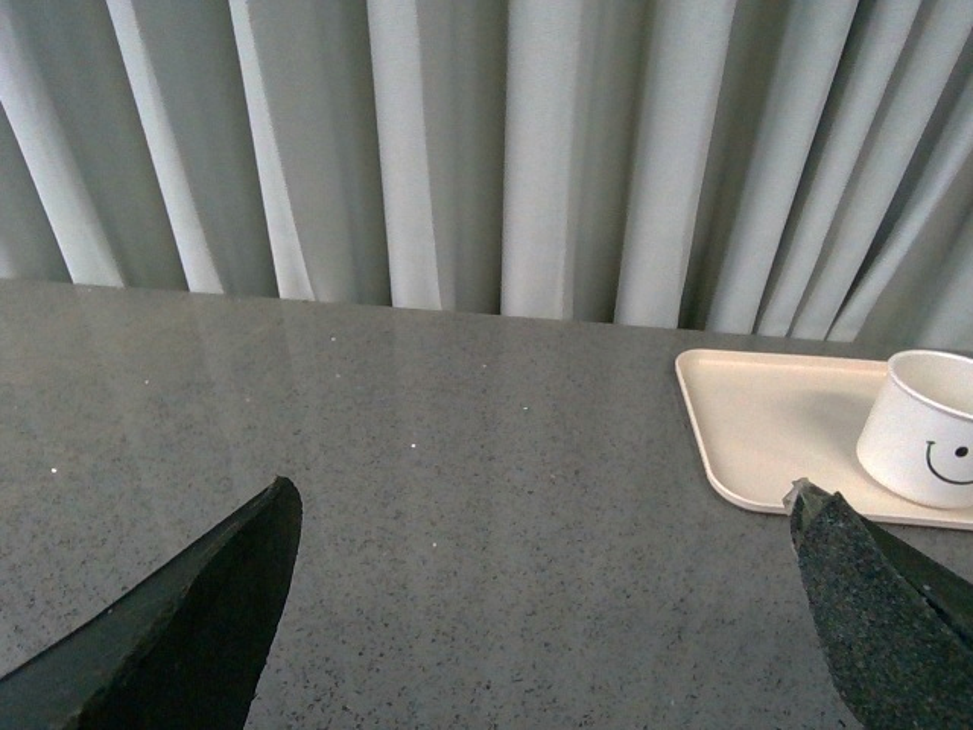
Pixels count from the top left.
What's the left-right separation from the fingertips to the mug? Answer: right: 11.3 inches
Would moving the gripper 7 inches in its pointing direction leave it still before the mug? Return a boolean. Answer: true
